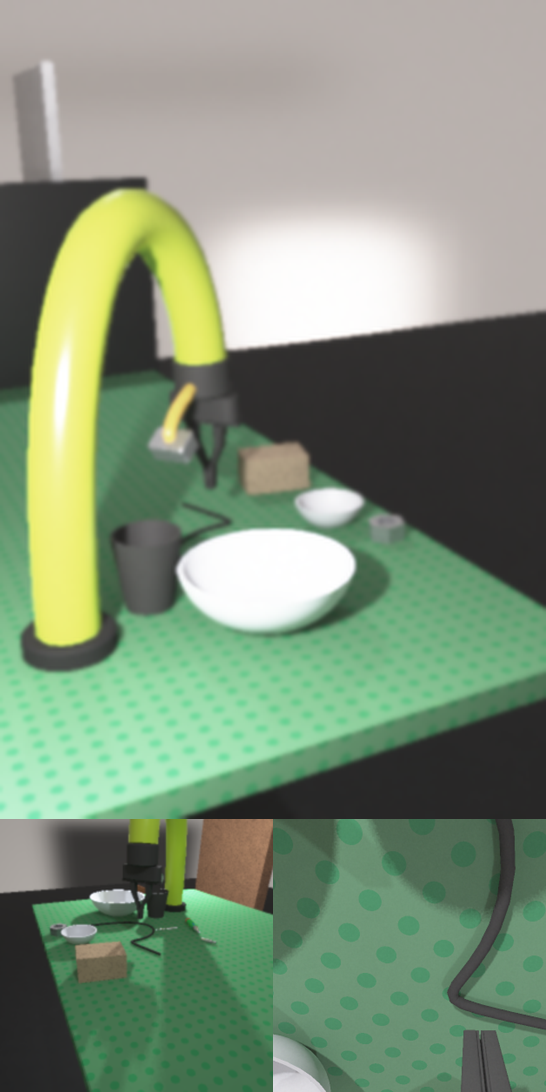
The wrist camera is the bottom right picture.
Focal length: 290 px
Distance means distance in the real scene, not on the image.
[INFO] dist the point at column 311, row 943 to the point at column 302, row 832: 5 centimeters
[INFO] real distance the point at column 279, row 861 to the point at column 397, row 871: 5 centimeters
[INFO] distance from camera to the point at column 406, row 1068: 20 centimeters
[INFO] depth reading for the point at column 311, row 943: 15 centimeters
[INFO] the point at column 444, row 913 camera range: 13 centimeters
